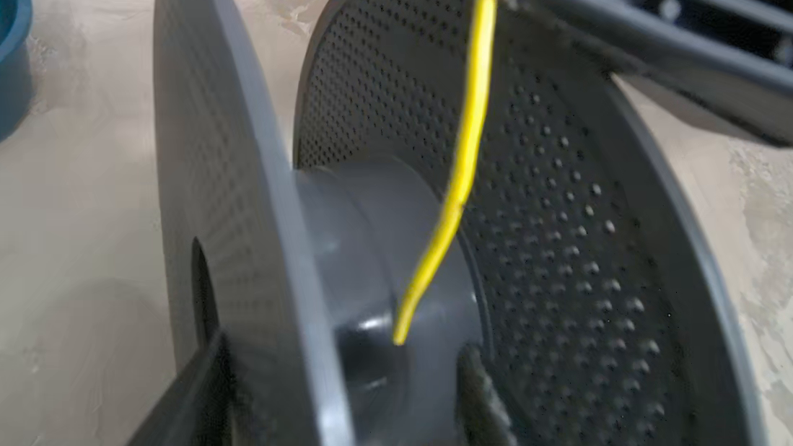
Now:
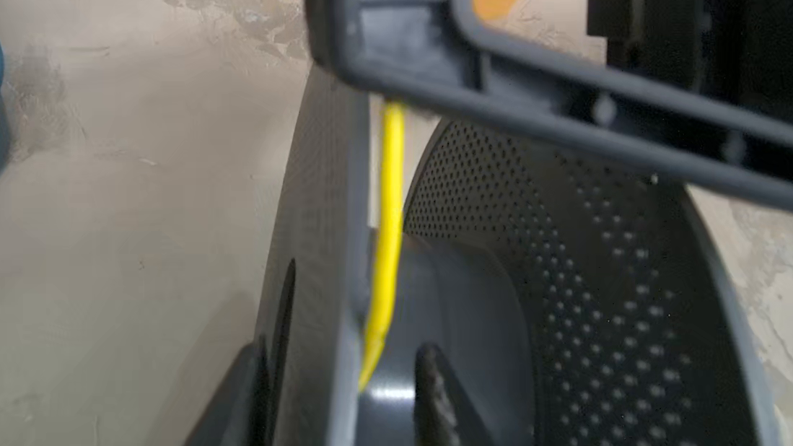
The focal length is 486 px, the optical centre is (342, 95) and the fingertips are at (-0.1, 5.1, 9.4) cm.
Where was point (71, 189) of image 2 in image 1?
[88, 147]
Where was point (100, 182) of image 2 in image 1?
[117, 143]
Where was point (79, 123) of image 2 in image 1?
[99, 82]
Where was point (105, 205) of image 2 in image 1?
[121, 166]
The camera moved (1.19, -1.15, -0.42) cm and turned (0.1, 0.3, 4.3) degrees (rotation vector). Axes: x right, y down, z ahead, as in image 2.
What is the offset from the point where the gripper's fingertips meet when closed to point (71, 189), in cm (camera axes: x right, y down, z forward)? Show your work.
Match in image 1: (88, 147)
Lens distortion: small, but non-square pixels can throw off triangulation
Depth by eye ≈ 26.6 cm
Right of the camera ≈ -14.8 cm
Down from the camera ≈ 4.8 cm
Offset = (right, down, depth) − fingertips = (-14.8, 4.8, 26.6) − (-0.1, 5.1, 9.4) = (-14.7, -0.3, 17.2) cm
If I closed now, would that point be between the fingertips? no
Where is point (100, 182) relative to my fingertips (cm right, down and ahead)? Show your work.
Match in image 1: (117, 143)
Lens distortion: small, but non-square pixels can throw off triangulation
Depth by eye ≈ 27.2 cm
Right of the camera ≈ -13.5 cm
Down from the camera ≈ 4.6 cm
Offset = (right, down, depth) − fingertips = (-13.5, 4.6, 27.2) − (-0.1, 5.1, 9.4) = (-13.4, -0.5, 17.8) cm
If I closed now, would that point be between the fingertips? no
